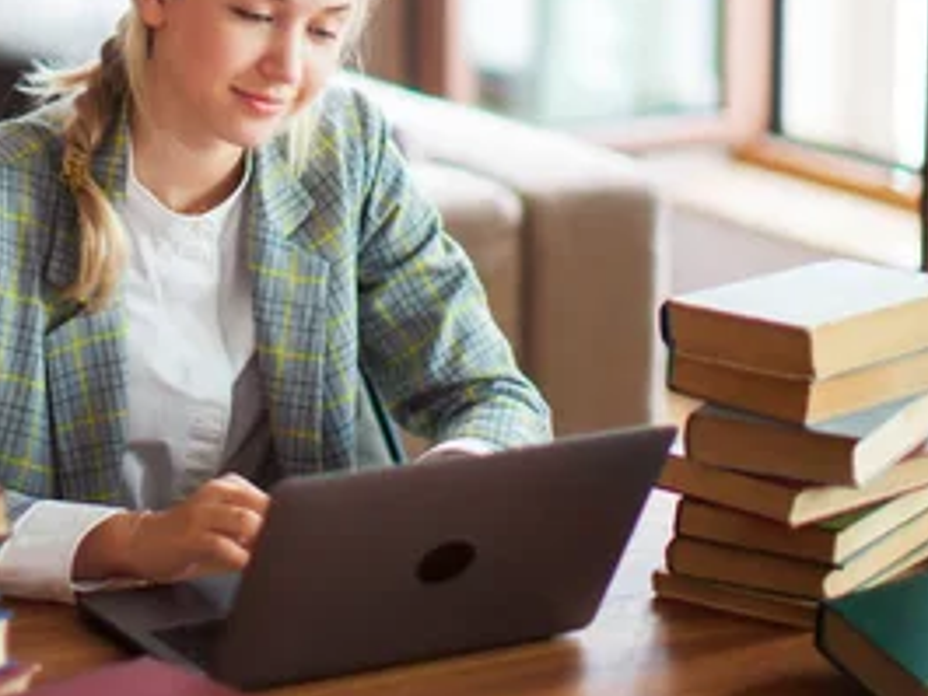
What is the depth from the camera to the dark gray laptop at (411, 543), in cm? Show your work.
Edges: (80, 611), (641, 517)
Real size parallel to the image plane ~ 33.2 cm
Size in the image = sqrt((641 - 80)**2 + (611 - 517)**2) = 569 px
Focal length ~ 2720 px
Distance = focal length * real size / size in the image = 2720 * 33.2 / 569 = 158.7 cm
